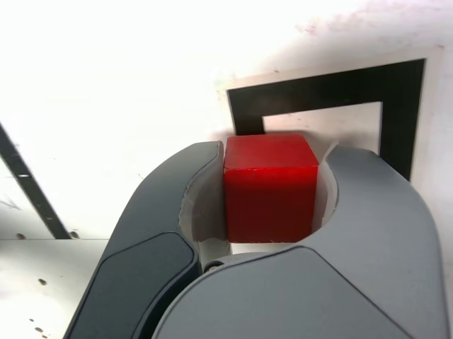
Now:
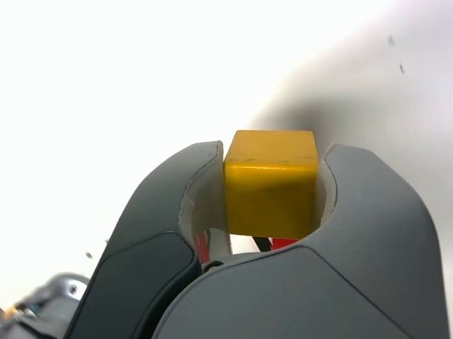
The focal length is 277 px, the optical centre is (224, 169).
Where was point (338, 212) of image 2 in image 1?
on the gripper
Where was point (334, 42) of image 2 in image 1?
out of view
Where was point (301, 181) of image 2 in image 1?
moved
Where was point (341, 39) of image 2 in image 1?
out of view
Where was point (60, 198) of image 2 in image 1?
out of view
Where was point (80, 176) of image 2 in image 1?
out of view
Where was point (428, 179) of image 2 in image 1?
out of view
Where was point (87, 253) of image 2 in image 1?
out of view
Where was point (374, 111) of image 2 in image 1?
out of view
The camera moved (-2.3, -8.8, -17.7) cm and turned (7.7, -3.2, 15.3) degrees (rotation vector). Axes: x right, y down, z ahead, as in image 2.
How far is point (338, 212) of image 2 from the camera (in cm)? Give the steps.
Same point in image 1: it moves with the camera, so can't triangulate
Depth ≈ 7.2 cm
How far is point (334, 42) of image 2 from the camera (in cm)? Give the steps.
Same point in image 1: out of view, so can't triangulate
Depth ≈ 24.3 cm
